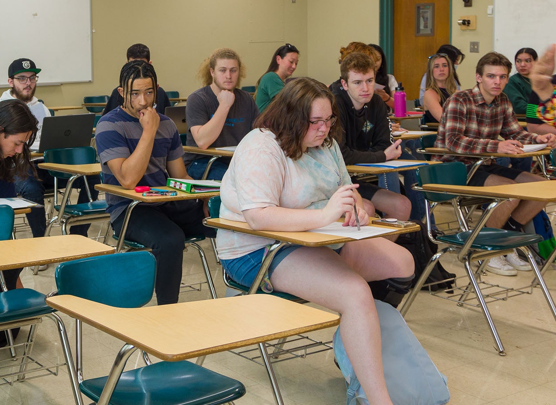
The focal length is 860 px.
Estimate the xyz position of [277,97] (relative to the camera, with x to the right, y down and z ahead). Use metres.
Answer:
(0.00, -0.39, 3.19)

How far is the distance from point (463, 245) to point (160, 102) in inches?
148

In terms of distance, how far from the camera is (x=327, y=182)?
3299 mm

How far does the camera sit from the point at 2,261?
2.78m

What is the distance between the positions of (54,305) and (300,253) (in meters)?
1.11

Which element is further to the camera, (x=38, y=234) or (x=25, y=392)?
(x=38, y=234)

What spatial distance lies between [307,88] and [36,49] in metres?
7.49

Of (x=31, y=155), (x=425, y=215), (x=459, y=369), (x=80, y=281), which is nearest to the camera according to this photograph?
(x=80, y=281)

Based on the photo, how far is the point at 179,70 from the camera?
433 inches

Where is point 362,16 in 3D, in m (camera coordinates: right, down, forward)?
(1.10, -2.40, 11.20)

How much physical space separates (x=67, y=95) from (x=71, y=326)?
6459 mm

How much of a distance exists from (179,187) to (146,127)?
343 millimetres

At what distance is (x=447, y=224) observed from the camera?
6.43 m

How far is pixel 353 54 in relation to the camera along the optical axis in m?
4.82

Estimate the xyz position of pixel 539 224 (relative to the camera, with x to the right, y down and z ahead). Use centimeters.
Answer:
(164, 14, 532)

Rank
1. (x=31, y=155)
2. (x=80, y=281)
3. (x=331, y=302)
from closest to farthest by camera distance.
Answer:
1. (x=80, y=281)
2. (x=331, y=302)
3. (x=31, y=155)

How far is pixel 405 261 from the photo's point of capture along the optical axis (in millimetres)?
3284

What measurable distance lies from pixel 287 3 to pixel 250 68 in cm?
108

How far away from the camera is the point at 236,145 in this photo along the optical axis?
18.7 feet

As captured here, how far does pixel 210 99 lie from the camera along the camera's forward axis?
18.1 feet

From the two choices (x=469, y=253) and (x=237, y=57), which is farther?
(x=237, y=57)

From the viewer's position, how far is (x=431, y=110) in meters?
6.71
